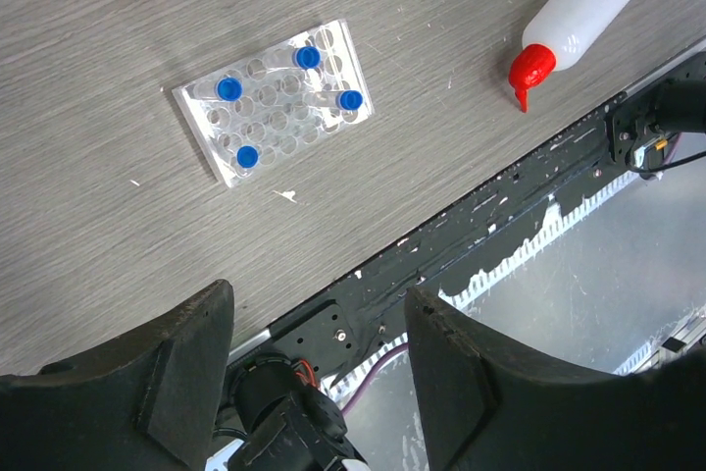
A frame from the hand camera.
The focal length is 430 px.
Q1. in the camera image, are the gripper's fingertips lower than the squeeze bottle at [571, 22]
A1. yes

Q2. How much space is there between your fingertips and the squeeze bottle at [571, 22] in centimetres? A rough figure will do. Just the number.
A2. 39

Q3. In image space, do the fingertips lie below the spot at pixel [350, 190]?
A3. yes

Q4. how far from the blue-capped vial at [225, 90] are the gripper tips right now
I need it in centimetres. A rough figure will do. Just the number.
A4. 15

